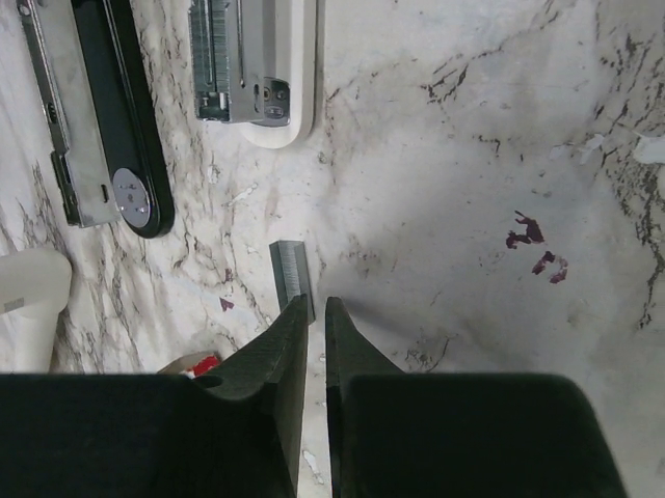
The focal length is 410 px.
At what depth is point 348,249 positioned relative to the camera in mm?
144

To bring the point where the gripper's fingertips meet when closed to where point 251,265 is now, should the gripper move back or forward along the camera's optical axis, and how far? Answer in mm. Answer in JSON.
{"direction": "forward", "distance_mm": 26}

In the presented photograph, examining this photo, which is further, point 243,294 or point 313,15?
point 243,294

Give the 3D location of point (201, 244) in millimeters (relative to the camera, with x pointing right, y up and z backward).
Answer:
(-63, 5, -190)

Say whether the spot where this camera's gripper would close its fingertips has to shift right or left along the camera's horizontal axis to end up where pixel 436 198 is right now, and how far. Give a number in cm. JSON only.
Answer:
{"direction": "right", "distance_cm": 3.7}

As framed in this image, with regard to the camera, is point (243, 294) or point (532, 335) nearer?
point (532, 335)

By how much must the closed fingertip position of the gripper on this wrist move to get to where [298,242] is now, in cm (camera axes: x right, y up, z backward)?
(-0.7, 2.3, -0.7)

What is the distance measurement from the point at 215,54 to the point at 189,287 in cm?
12.4

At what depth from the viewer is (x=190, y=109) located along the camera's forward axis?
0.542 feet

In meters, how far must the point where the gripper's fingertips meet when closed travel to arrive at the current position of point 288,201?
0.040

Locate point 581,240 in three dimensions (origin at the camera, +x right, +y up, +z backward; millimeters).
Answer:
(63, 4, -103)

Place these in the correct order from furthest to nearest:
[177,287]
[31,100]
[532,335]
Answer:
[31,100]
[177,287]
[532,335]

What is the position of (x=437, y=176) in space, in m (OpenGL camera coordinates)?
(0.030, 0.022, -0.118)

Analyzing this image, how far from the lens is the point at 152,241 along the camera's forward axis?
21.2cm

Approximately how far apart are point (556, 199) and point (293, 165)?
0.278 feet

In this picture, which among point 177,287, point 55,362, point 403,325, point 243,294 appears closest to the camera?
point 403,325

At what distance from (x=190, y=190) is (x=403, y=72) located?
4.34 inches

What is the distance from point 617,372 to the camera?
0.356 feet

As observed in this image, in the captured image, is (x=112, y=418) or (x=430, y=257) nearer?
(x=112, y=418)

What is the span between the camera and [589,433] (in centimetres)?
3.2

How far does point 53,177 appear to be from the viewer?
0.250 m

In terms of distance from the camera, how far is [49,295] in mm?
259

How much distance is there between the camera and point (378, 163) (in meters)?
0.127

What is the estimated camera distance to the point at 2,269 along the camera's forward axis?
0.238 meters

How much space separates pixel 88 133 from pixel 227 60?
9.1cm

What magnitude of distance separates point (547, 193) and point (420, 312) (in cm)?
5.5

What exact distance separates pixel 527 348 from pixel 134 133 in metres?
0.175
